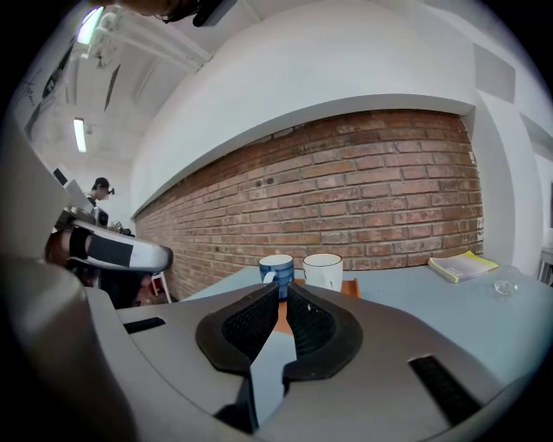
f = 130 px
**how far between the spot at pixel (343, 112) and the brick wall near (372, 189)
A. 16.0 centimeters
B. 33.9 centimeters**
B

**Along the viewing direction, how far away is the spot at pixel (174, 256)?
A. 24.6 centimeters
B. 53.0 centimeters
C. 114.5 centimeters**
C

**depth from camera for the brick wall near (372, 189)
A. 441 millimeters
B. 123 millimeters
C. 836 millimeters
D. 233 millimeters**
A

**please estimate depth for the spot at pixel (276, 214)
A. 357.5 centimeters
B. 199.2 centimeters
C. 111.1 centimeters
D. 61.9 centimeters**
D

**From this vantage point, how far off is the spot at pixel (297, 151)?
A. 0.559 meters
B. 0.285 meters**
A

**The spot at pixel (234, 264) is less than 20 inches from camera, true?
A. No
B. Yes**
A

